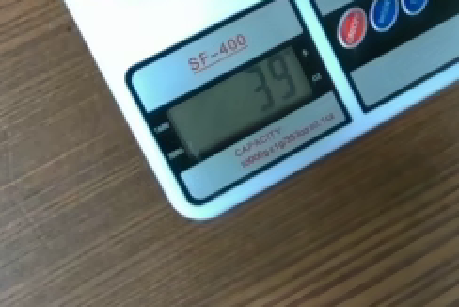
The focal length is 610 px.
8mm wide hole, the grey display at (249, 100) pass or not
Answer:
No
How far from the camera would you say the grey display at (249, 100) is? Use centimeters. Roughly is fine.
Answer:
22cm
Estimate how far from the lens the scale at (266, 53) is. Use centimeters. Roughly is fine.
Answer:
22cm
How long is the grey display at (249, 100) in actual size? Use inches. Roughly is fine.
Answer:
2in
